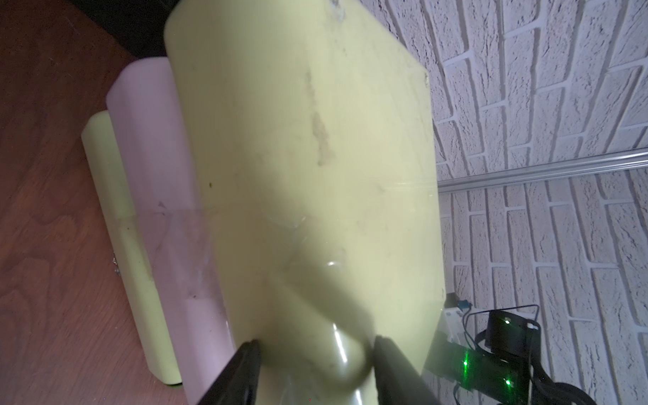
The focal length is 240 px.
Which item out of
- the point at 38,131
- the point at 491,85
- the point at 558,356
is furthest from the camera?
the point at 558,356

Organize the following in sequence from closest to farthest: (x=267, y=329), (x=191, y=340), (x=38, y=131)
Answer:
1. (x=267, y=329)
2. (x=191, y=340)
3. (x=38, y=131)

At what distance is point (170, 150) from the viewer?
123 millimetres

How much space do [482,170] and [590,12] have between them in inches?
15.53

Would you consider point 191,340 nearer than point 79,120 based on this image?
Yes

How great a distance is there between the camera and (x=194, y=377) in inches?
5.45

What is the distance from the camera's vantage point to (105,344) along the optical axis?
0.639 ft

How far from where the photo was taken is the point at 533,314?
574 mm

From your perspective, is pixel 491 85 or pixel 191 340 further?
pixel 491 85

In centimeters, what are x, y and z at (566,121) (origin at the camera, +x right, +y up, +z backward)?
(52.3, 16.2, -52.9)

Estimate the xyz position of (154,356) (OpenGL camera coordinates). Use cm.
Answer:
(-14.1, -12.0, -19.1)

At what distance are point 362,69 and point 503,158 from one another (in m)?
0.725

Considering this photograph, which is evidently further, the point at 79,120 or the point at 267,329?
the point at 79,120

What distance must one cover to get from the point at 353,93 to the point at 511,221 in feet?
2.480

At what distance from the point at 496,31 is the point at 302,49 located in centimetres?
48.9

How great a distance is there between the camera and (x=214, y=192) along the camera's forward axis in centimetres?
9.3

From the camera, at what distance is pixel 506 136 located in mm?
590

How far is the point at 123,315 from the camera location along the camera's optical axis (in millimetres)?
206

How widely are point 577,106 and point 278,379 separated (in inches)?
27.87

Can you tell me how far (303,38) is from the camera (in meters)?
0.078

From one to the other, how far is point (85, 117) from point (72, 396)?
21.2cm

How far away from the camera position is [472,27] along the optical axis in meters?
0.407

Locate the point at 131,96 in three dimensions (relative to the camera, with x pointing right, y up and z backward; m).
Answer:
(-0.100, 0.051, -0.123)
